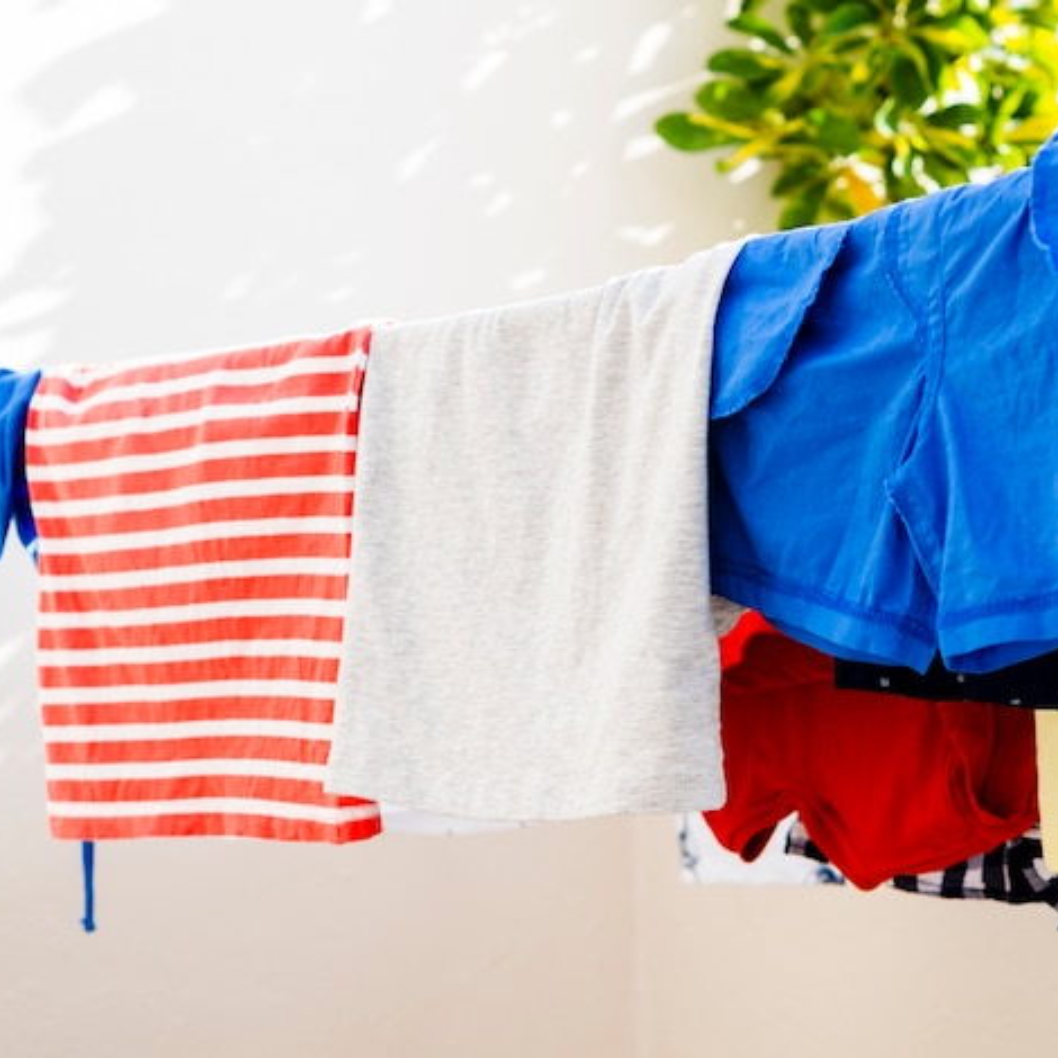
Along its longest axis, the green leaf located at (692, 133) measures 0.08 meters.
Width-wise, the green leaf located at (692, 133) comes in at 0.03 meters.
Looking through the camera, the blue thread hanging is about 1.62 meters away.
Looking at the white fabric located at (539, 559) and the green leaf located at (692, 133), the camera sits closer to the white fabric.
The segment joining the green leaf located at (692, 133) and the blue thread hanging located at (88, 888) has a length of 0.94 meters.
